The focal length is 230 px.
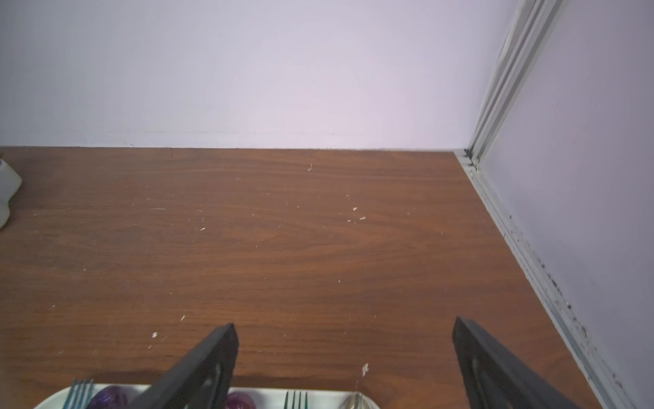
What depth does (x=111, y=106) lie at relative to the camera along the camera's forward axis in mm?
446

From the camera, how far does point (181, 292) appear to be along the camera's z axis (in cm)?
29.1

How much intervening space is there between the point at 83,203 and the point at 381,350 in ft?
1.755

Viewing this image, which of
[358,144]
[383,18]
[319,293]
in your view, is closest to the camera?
[319,293]

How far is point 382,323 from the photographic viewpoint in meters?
0.262

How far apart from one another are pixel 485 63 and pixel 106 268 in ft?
2.266

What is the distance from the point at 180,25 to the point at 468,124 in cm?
56.6

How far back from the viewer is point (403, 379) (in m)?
0.228

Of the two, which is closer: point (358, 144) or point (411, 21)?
point (411, 21)

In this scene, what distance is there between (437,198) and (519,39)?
0.938ft

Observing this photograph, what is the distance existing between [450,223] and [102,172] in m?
0.655

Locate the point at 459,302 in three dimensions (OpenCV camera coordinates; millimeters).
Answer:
(155, 110, 278)

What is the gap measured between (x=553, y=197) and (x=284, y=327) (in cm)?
43.4

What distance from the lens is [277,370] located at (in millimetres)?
235

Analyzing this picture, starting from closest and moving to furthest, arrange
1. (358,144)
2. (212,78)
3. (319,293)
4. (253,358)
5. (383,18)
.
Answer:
1. (253,358)
2. (319,293)
3. (383,18)
4. (212,78)
5. (358,144)

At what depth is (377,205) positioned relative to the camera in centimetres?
39.0

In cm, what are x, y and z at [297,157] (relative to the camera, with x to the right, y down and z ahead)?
(-7.3, -9.5, 48.7)

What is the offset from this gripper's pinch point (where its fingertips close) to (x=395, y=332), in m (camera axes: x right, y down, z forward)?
(0.071, 0.082, 0.161)

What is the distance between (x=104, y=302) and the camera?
28.6 cm

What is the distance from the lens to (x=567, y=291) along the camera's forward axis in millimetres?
326

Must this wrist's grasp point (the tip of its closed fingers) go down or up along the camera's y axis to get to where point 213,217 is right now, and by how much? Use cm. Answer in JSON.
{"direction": "up", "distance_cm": 3.2}

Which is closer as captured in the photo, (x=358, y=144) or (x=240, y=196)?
(x=240, y=196)

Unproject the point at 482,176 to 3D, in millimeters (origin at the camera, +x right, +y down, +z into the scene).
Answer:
(325, -60, 494)

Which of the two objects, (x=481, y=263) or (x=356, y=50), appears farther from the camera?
(x=356, y=50)

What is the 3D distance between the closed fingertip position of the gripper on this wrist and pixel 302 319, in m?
0.190

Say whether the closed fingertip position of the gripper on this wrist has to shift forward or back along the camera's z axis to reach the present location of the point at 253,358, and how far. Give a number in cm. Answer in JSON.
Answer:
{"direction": "forward", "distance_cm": 14.7}

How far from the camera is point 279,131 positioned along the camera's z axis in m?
0.487
